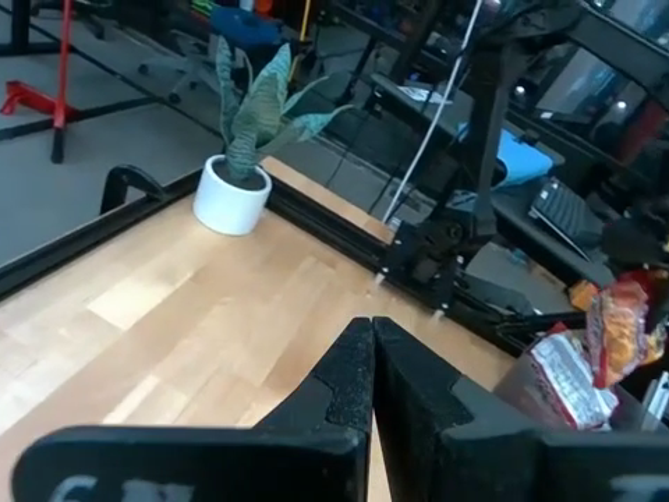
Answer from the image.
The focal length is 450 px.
The surface at (333, 428) appears at a camera distance of 5.7 centimeters.
Going straight from the surface at (155, 214) to the surface at (443, 314) covers 45.4 centimeters.
From the viewpoint of this photo, the surface at (443, 314) is 71.6 centimeters away.
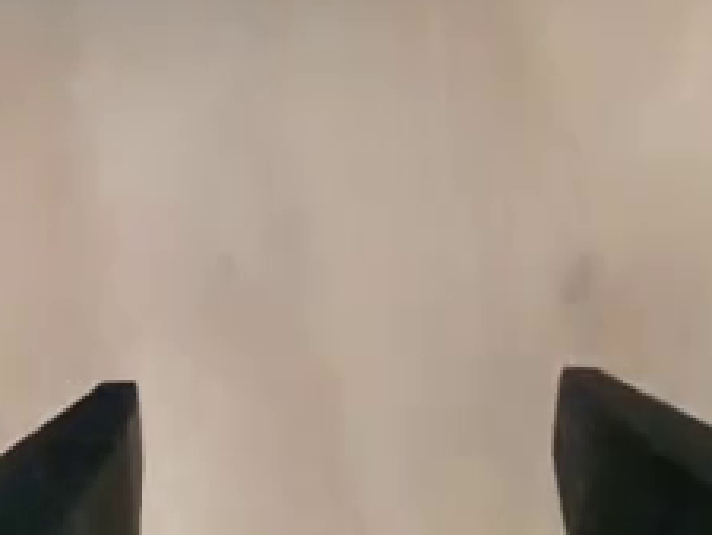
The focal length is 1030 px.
The surface at (400, 384) appears at a camera distance of 19.3 centimeters.
Going straight from the surface at (359, 485) to the surface at (653, 381) covers 5.6 centimeters.
From the viewpoint of this photo, the surface at (612, 80) is 18.1 centimeters away.
